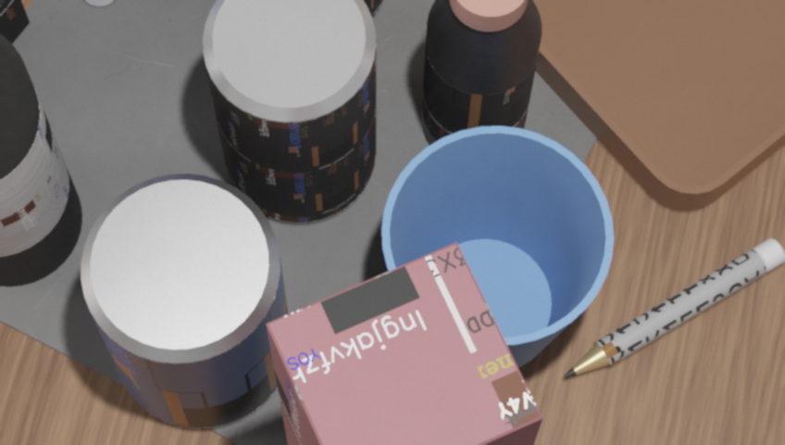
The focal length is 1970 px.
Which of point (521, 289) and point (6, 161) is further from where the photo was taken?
point (521, 289)

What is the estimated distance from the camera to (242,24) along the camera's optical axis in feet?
2.455

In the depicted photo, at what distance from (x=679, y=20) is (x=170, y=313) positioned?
11.43 inches

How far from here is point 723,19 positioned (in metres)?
0.882

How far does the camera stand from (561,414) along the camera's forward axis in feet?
2.712

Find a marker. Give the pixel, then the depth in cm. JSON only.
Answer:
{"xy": [681, 307], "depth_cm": 83.0}

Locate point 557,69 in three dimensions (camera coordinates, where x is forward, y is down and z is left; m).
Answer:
(0.853, -0.066, -0.071)

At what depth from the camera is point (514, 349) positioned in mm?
752

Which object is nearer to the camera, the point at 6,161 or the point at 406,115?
the point at 6,161

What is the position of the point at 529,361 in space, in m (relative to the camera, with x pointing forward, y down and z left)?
(0.834, 0.058, -0.058)

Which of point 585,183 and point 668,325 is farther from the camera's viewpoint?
point 668,325

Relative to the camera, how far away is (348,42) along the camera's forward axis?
0.746 meters

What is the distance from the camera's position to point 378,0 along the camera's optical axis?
0.870 meters

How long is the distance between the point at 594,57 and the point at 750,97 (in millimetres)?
71

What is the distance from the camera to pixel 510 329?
2.730 ft

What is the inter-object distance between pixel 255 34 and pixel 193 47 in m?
0.137

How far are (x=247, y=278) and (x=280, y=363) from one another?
9.0cm

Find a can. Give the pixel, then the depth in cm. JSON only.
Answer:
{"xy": [294, 101], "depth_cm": 73.8}

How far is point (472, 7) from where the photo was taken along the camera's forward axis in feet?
2.411
